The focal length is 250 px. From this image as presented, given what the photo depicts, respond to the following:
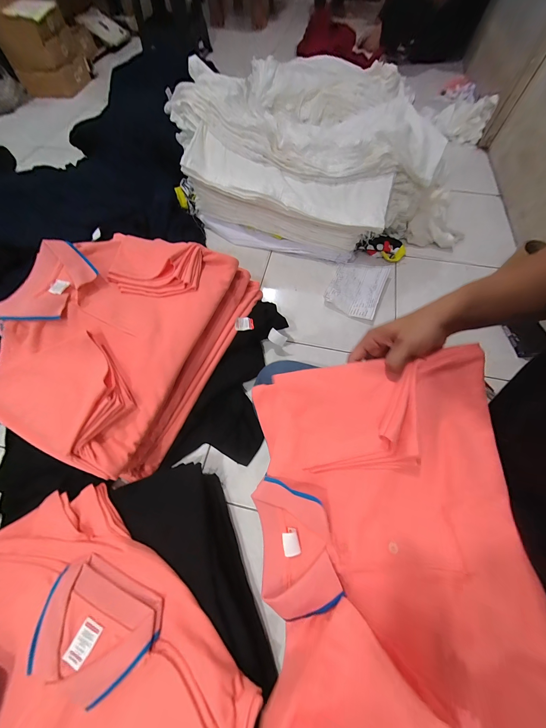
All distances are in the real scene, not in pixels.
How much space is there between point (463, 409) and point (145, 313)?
0.57m

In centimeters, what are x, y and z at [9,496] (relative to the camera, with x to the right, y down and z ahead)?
(-53.1, 26.7, 51.4)

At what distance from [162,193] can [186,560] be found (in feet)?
3.08

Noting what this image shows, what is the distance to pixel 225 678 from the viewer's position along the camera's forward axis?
354mm

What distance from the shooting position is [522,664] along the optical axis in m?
0.23

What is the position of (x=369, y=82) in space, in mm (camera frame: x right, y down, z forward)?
(417, -1213, 1096)

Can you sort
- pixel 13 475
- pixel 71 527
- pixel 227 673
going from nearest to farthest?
pixel 227 673
pixel 71 527
pixel 13 475

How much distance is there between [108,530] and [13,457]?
300mm

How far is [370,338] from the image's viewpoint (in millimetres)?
341

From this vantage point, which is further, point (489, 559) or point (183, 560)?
point (183, 560)

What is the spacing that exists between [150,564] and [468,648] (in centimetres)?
43.1

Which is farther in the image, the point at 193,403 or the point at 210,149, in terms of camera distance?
the point at 210,149

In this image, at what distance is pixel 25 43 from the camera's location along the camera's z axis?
3.711 feet

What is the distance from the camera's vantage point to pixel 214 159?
70.4 cm

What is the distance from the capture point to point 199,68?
64.0cm

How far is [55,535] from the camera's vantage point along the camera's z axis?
17.28 inches

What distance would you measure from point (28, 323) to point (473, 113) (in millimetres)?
1990

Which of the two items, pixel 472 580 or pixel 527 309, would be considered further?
pixel 527 309

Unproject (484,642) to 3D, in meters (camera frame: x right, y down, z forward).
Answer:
(0.203, 0.268, 0.244)

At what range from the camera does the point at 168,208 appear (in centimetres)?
78.9

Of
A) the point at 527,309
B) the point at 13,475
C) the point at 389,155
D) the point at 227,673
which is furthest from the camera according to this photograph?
the point at 389,155

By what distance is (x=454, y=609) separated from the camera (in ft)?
0.88

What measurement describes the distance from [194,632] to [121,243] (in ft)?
2.52
